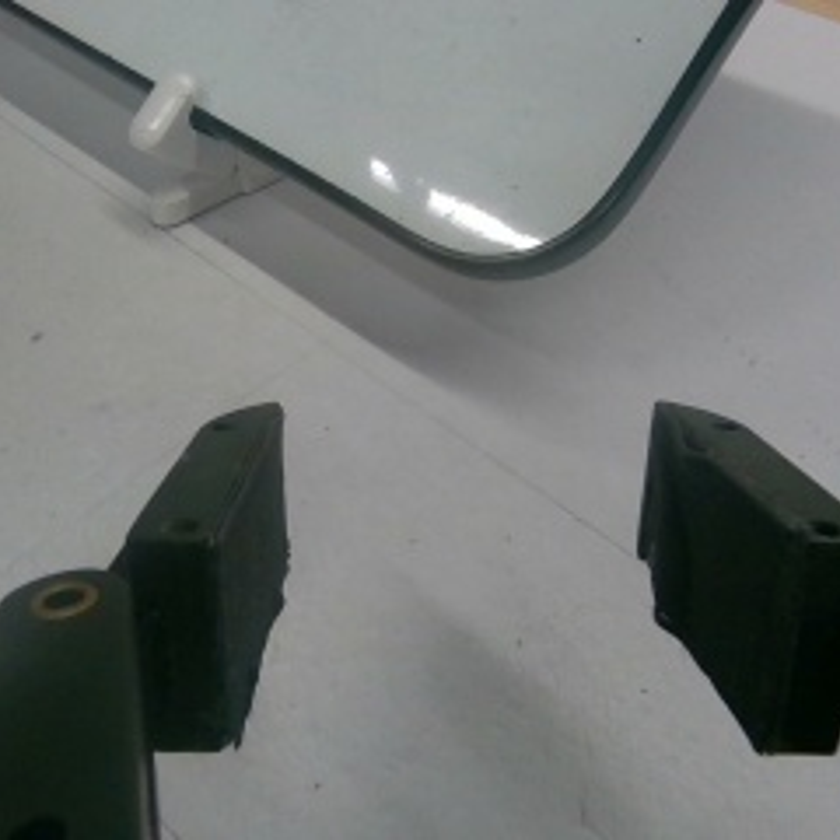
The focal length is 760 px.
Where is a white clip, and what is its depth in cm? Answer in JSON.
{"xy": [222, 169], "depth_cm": 21.4}
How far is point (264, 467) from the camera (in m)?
0.090
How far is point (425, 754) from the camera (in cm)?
13.0
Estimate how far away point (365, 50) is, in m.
0.179
